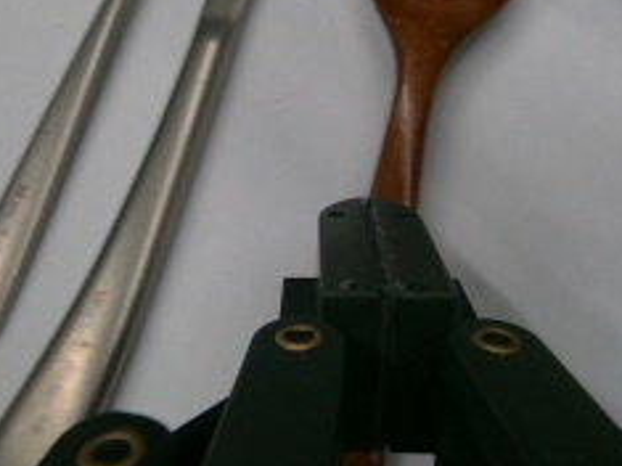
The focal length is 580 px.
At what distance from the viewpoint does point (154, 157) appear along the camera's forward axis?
13.4 cm

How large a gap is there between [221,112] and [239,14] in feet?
0.096

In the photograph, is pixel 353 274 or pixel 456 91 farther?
pixel 456 91

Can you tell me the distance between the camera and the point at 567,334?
113 millimetres

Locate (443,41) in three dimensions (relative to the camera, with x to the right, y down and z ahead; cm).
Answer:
(3.1, -4.6, 13.4)

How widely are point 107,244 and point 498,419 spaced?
96 millimetres

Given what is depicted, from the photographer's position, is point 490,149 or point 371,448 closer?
point 371,448

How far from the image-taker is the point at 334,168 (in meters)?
0.131

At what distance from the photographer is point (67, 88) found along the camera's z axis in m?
0.146

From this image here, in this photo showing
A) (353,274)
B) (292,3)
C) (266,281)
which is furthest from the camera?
(292,3)

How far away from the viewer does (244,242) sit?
126 mm

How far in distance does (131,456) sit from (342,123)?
0.315 feet

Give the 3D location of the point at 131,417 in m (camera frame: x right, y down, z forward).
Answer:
(-0.019, 0.019, 0.061)

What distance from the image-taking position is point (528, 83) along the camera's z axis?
0.136 m

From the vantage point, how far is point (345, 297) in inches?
2.92

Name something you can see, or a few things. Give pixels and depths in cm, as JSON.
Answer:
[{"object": "stainless-steel knife", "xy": [144, 242], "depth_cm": 12.6}, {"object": "stainless-steel fork", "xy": [51, 162], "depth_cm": 13.8}]

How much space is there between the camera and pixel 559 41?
140mm

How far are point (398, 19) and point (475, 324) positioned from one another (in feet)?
0.295
